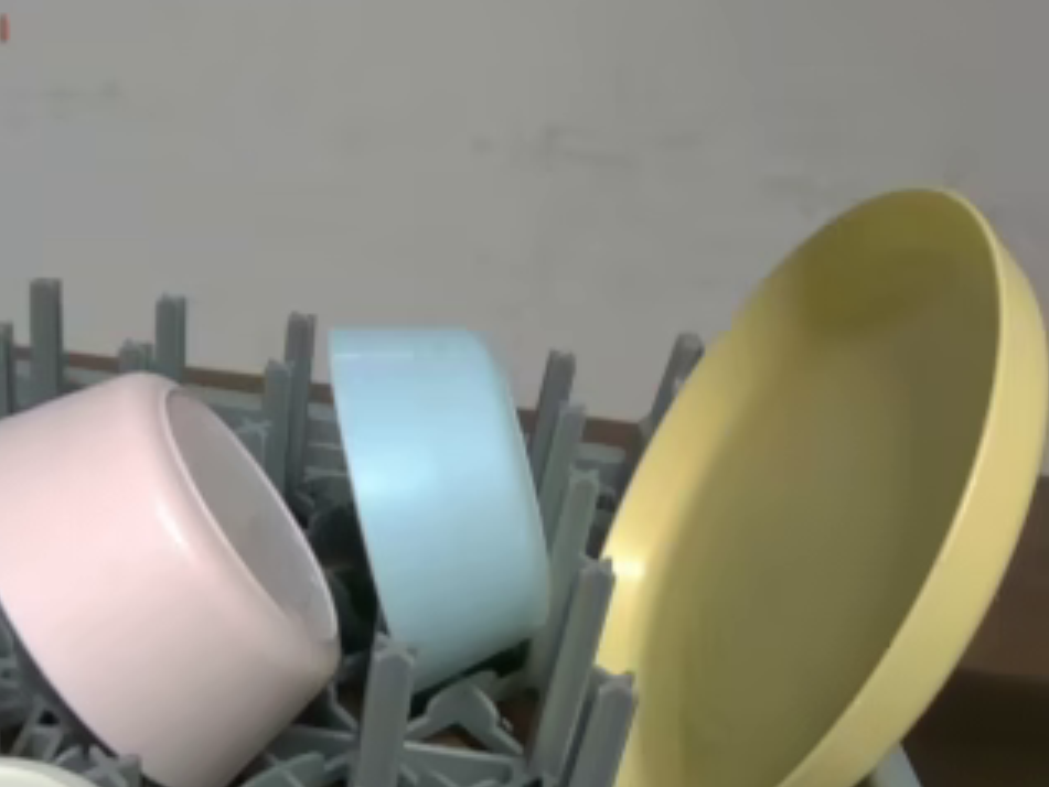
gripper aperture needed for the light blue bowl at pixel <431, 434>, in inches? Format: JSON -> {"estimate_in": 1.9}
